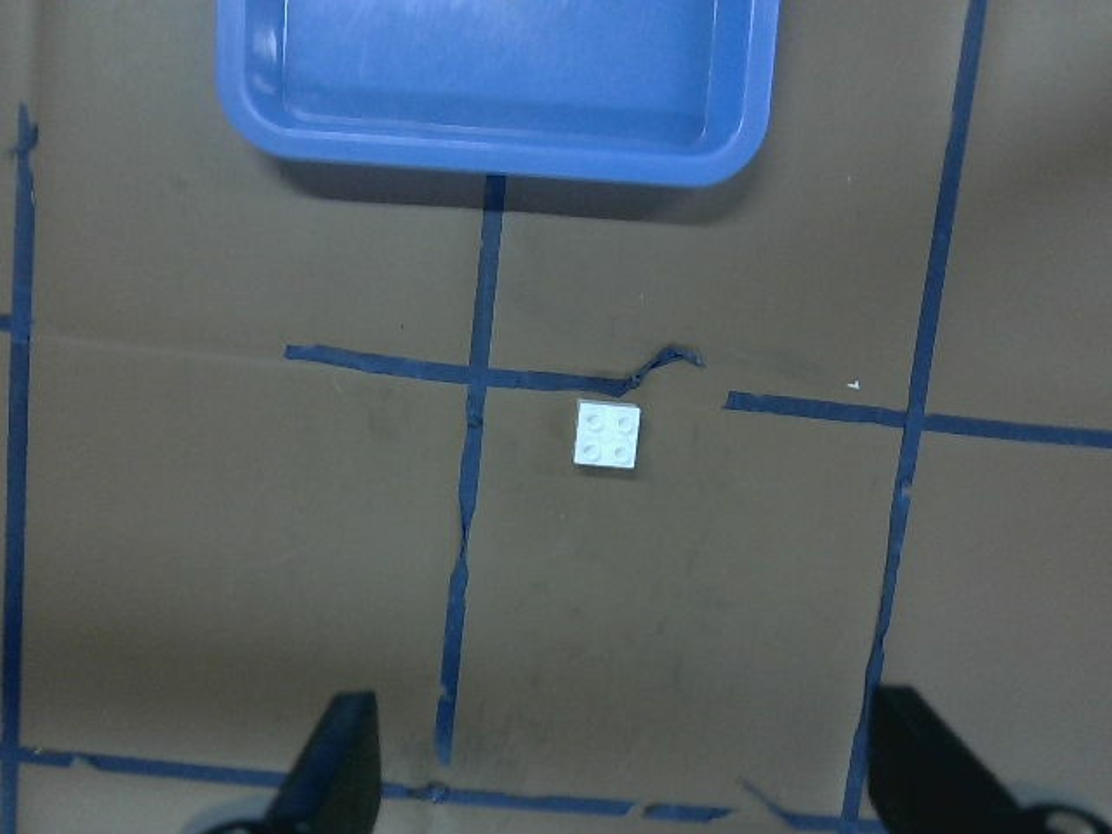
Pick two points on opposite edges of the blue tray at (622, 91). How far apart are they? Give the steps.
Real span ≈ 26.3 cm
Edge pixels: (221, 92), (770, 92)
Apparent span = 770 - 221 = 549 px
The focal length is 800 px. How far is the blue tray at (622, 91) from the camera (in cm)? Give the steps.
Depth = focal length · real span / apparent span = 800 · 26.3 / 549 = 38.3 cm
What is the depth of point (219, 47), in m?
0.378
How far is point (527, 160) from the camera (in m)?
0.386
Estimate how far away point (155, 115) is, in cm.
41.0
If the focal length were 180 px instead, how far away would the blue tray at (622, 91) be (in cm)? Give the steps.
Depth = focal length · real span / apparent span = 180 · 26.3 / 549 = 8.6 cm
